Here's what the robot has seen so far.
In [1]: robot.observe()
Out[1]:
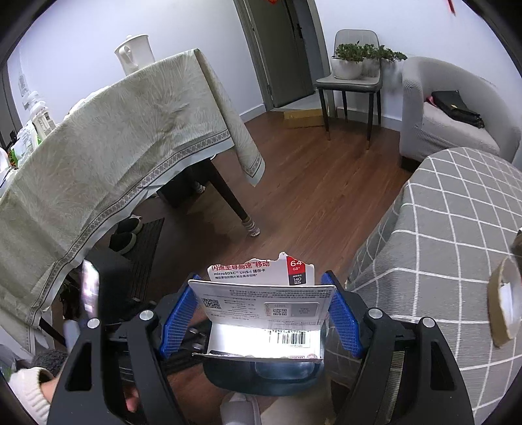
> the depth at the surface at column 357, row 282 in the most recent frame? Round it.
16 cm.
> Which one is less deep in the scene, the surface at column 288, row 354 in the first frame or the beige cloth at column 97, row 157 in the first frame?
The surface at column 288, row 354 in the first frame.
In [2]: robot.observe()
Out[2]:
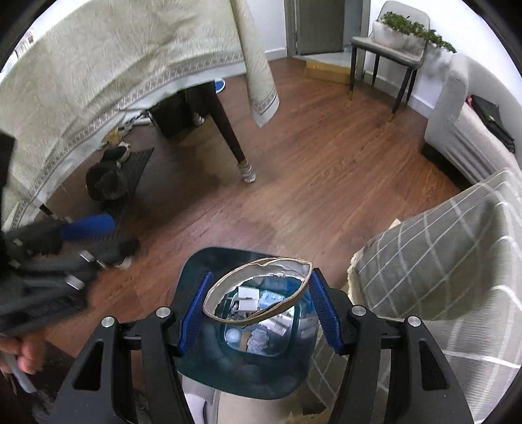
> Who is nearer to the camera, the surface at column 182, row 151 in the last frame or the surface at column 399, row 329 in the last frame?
The surface at column 399, row 329 in the last frame.
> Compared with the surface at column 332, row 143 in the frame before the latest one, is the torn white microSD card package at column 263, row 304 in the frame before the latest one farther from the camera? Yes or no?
No.
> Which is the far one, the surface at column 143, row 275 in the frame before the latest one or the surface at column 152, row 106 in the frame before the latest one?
The surface at column 143, row 275 in the frame before the latest one.
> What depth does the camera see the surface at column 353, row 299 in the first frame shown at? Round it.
8 cm.
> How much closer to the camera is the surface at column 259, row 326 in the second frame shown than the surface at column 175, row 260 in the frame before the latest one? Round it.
39 cm.
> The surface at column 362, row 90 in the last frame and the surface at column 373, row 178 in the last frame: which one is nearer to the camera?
The surface at column 373, row 178 in the last frame.
